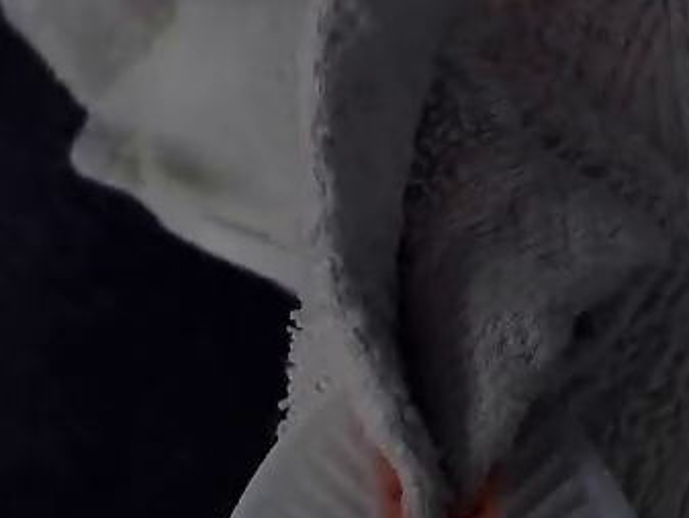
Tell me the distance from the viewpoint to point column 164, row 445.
Maybe 310 mm.
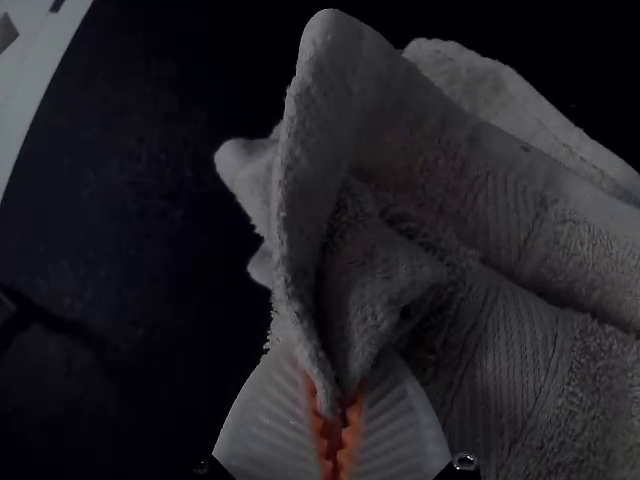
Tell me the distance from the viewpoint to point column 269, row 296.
Maybe 250 mm.
